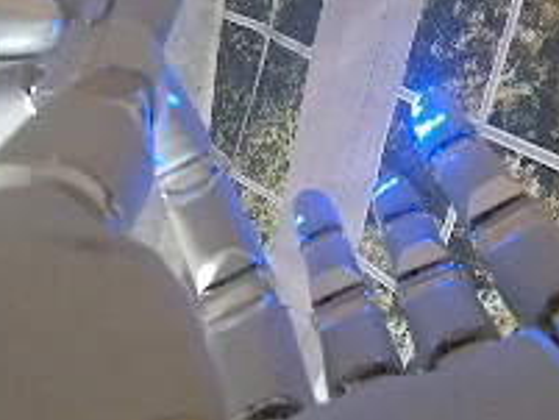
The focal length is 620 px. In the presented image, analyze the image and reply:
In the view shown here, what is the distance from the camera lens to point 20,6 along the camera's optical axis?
0.155m

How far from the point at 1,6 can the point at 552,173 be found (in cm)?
52.0

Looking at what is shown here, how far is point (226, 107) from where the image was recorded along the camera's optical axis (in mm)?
979

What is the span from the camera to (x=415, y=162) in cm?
68.7

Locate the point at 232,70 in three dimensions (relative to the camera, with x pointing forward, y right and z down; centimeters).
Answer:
(96.6, -6.5, -19.4)

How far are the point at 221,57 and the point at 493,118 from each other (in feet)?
1.651

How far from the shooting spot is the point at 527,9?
57.5 cm

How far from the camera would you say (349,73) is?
2.497 feet

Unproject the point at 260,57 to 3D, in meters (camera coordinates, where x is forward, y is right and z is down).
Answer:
(0.902, -0.022, -0.200)

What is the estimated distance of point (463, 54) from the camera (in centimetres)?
63.3

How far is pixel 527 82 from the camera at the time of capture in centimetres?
57.9

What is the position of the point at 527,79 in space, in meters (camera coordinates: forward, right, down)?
(0.579, 0.241, -0.116)

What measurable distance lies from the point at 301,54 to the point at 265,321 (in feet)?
2.403

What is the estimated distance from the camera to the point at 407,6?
68.7cm

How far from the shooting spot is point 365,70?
740 mm
